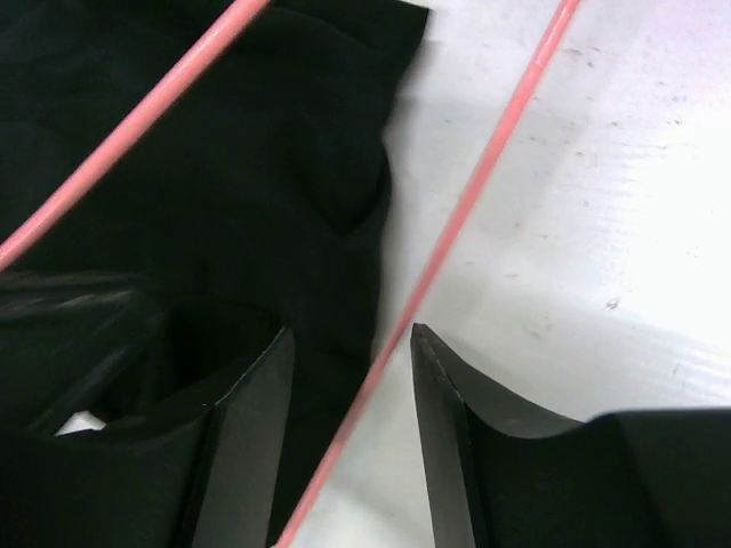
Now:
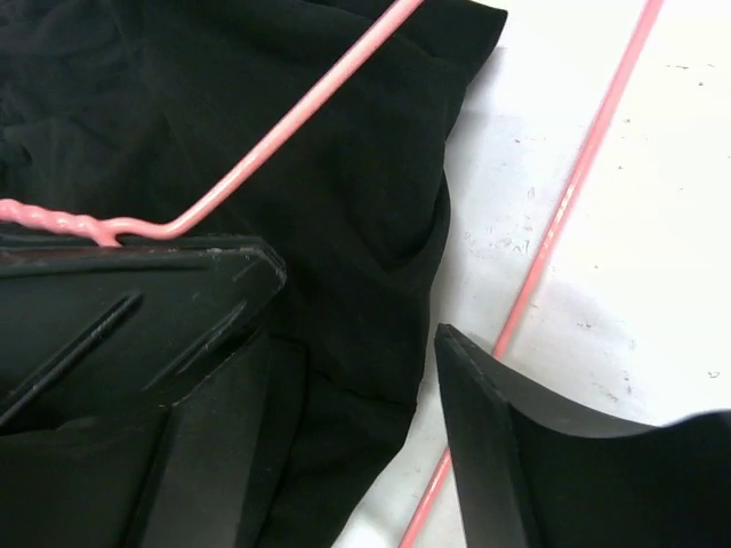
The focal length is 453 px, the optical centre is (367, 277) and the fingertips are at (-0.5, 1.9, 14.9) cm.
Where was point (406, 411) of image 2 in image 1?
[362, 364]
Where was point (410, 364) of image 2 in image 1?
[364, 318]
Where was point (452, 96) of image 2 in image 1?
[389, 82]
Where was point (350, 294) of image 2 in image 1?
[308, 256]
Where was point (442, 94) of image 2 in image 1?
[379, 80]
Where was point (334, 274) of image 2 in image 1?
[293, 240]
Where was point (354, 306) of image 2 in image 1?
[312, 266]
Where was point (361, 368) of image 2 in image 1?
[321, 324]
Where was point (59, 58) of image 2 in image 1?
[25, 65]
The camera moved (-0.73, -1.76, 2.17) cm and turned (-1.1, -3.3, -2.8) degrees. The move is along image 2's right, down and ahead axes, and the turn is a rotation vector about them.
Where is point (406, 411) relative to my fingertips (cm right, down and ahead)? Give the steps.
In image 1: (362, 364)
Lens distortion: small
Corrected for the turn = (362, 364) rotated by (1.1, 3.3, 2.8) degrees = (384, 355)
Parallax in y = 355 − 411 = -56 px
Pixels from centre = 355 − 277 = 78 px
Depth = (focal length × move down − pixels from centre × move ahead) / parallax = (453 × (-1.76) − 78 × 2.17) / (-56) = (-797.28 − 169.26) / (-56) = -966.54 / (-56) = 17.3 cm
Right of the camera = (x − centre x) × depth / focal length = (406 − 367) × 17.3 / 453 = 1.5 cm
Down from the camera = (y − centre y) × depth / focal length = (411 − 277) × 17.3 / 453 = 5.1 cm
Offset = (right, down, depth) − fingertips = (1.5, 5.1, 17.3) − (-0.5, 1.9, 14.9) = (2.0, 3.2, 2.4) cm
If I closed now, would that point be between the fingertips? no
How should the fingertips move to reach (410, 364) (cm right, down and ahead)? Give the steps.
In image 1: (364, 318)
Lens distortion: small
Corrected for the turn = (364, 318) rotated by (1.1, 3.3, 2.8) degrees = (388, 310)
Parallax in y = 310 − 364 = -54 px
Pixels from centre = 310 − 277 = 33 px
Depth = (focal length × move down − pixels from centre × move ahead) / parallax = (453 × (-1.76) − 33 × 2.17) / (-54) = (-797.28 − 71.61) / (-54) = -868.89 / (-54) = 16.1 cm
Right of the camera = (x − centre x) × depth / focal length = (410 − 367) × 16.1 / 453 = 1.5 cm
Down from the camera = (y − centre y) × depth / focal length = (364 − 277) × 16.1 / 453 = 3.1 cm
Offset = (right, down, depth) − fingertips = (1.5, 3.1, 16.1) − (-0.5, 1.9, 14.9) = (2.0, 1.2, 1.2) cm
If I closed now, would that point be between the fingertips? maybe
